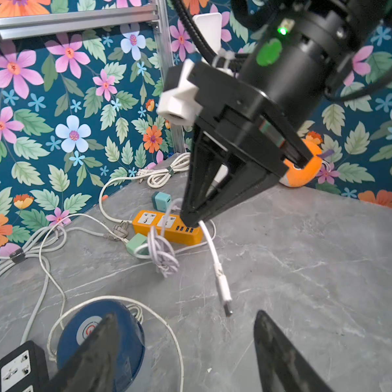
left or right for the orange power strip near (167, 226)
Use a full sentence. Relative to the gripper, the orange power strip near (167, 226) is on the left.
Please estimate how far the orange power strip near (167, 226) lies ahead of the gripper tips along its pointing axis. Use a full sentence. The approach depth from the fingertips to the orange power strip near (167, 226) is about 330 millimetres.
